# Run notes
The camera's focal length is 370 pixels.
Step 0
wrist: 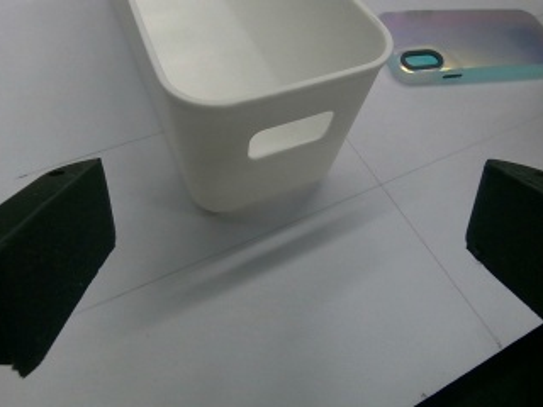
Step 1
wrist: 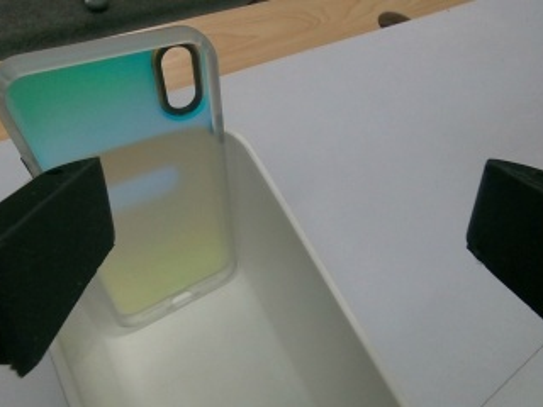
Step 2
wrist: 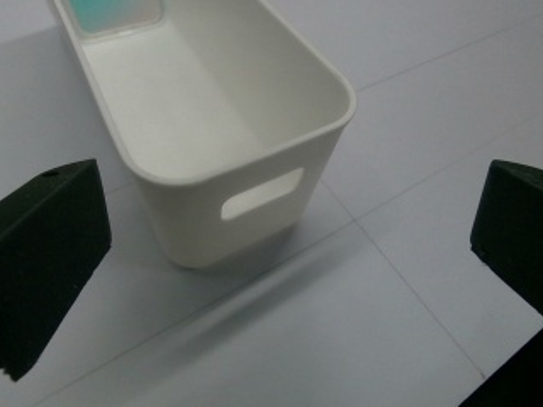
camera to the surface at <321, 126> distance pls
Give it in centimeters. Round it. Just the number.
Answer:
18
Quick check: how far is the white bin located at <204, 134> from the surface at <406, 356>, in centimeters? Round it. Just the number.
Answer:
19
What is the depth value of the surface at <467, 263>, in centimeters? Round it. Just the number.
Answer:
23
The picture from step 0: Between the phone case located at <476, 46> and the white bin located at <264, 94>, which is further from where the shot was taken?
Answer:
phone case
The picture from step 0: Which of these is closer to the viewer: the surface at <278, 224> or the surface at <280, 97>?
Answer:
surface at <280, 97>
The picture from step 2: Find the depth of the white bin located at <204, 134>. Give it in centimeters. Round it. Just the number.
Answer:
26
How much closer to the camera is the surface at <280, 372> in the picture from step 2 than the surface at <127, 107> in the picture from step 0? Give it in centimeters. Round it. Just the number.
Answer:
6
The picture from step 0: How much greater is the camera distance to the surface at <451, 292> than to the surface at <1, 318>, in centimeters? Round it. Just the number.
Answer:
14
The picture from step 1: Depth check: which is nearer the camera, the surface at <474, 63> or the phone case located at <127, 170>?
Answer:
phone case located at <127, 170>
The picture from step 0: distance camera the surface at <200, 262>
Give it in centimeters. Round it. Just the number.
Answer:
20
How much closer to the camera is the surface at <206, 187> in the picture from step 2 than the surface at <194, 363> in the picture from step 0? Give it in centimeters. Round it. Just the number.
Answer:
4
